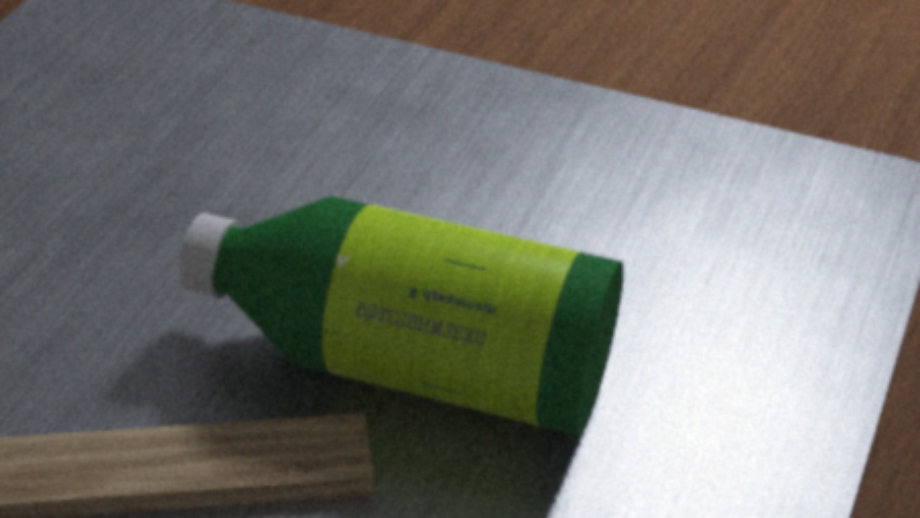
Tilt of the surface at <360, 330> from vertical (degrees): 17 degrees
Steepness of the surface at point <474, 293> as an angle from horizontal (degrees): 33 degrees
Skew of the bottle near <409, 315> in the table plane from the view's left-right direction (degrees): 18 degrees
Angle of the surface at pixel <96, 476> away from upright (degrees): 90 degrees
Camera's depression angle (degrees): 38 degrees
